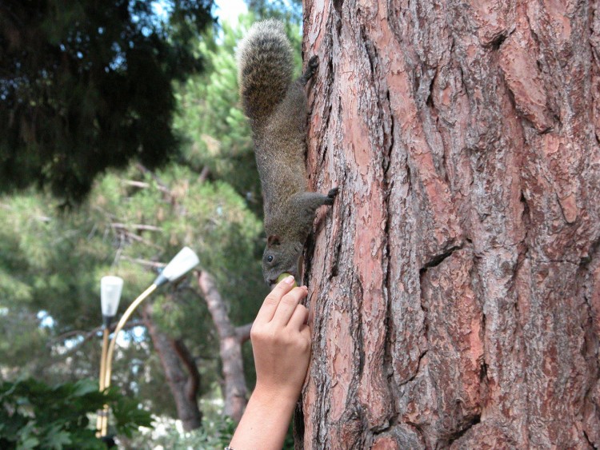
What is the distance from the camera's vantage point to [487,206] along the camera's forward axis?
2.84 ft

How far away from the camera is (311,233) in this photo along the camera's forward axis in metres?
1.37

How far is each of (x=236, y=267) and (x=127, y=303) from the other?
2935mm

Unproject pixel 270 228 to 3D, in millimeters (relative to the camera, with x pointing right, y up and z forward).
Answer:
(-100, -13, 2131)

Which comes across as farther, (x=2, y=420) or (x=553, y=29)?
(x=2, y=420)

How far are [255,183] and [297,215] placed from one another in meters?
5.13

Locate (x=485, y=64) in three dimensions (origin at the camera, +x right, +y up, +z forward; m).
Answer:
(0.26, 0.22, 0.88)

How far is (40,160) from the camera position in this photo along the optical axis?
3711mm

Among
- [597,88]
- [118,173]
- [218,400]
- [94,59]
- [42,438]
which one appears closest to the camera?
[597,88]

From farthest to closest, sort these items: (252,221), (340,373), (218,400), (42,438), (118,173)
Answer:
1. (218,400)
2. (252,221)
3. (118,173)
4. (42,438)
5. (340,373)

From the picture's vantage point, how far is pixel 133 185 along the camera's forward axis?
865 cm

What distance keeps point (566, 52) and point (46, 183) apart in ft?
12.9

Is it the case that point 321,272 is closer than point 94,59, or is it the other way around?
point 321,272

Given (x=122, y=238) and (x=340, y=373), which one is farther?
(x=122, y=238)

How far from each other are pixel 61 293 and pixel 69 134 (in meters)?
6.41

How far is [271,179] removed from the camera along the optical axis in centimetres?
200

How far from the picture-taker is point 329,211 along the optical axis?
1179 mm

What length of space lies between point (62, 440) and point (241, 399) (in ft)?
14.8

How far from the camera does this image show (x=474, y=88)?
0.89 m

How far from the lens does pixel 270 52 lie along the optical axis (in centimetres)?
196

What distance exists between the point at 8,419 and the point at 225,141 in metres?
4.38

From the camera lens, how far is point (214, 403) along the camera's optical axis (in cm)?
1529

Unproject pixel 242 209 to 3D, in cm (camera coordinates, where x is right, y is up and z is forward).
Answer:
(-60, 16, 658)
